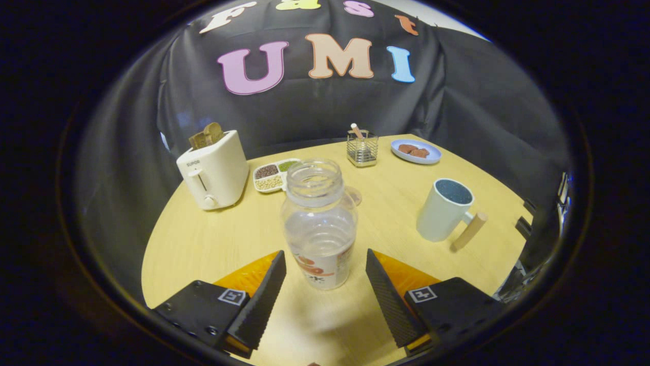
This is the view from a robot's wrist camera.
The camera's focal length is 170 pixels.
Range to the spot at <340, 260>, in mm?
~132 millimeters

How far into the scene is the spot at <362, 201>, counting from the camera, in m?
~0.354 meters

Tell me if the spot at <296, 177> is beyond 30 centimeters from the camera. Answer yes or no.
no

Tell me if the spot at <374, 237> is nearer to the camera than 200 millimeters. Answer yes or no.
no

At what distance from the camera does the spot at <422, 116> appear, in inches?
~33.0 inches

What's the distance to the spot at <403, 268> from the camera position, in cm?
~9.8 centimeters

